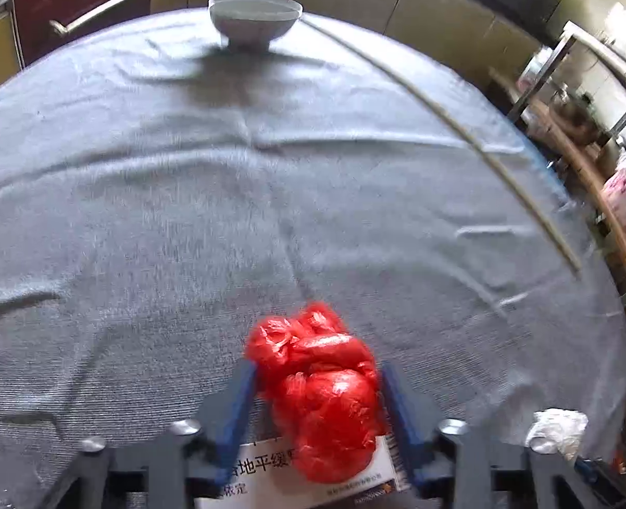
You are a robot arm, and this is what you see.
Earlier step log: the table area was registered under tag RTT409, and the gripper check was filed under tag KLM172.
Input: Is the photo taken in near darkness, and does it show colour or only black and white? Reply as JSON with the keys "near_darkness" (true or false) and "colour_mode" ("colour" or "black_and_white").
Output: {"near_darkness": false, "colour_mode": "colour"}
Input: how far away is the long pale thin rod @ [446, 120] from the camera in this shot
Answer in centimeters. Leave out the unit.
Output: 35.2
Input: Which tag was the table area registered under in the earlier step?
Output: RTT409
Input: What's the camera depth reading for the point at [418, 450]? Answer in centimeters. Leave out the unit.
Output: 6.6
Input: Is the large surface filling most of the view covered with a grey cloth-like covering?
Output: Yes, it has a grey, wrinkled covering.
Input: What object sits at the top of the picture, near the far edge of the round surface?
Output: A white bowl
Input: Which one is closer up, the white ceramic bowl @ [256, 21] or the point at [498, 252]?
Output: point at [498, 252]
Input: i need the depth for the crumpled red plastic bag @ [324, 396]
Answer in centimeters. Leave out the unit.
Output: 9.5
